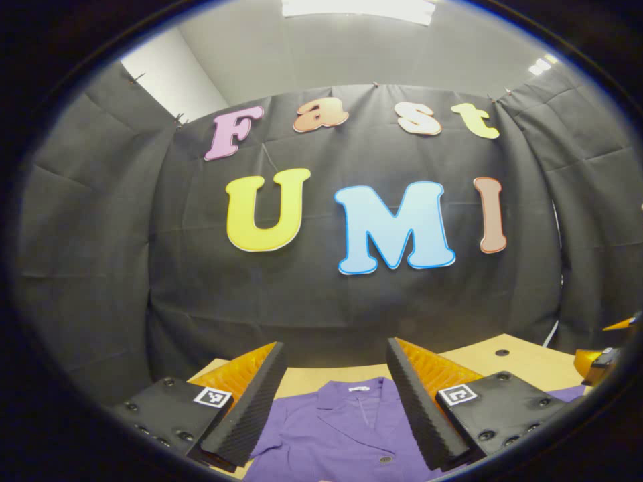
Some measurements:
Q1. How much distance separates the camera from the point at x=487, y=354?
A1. 45.0 centimetres

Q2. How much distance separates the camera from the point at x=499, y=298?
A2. 58.7 centimetres

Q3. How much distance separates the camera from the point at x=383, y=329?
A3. 62.9 centimetres

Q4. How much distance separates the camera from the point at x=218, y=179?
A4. 80.6 centimetres

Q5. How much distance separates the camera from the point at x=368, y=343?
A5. 62.9 centimetres

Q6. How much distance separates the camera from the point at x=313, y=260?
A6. 69.1 centimetres

